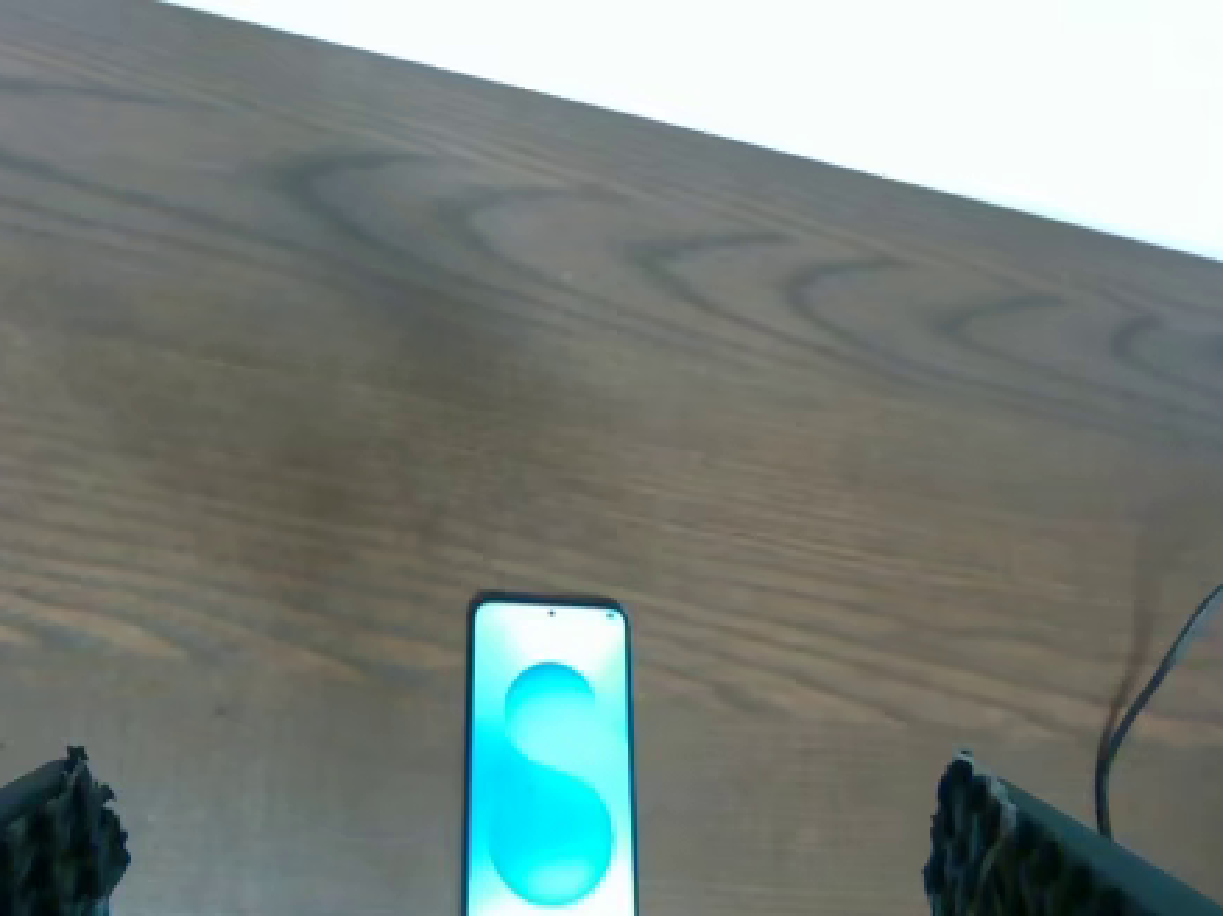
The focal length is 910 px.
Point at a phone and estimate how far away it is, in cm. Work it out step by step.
Position in the image: (548, 911)
Opposite edges: (467, 787), (632, 787)
Size in pixels = 632 - 467 = 165 px
Actual size: about 7.4 cm
Distance from the camera = focal length * actual size / size in pixels = 910 * 7.4 / 165 = 40.8 cm
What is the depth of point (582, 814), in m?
0.396
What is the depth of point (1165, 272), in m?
0.631
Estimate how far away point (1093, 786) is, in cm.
47.5
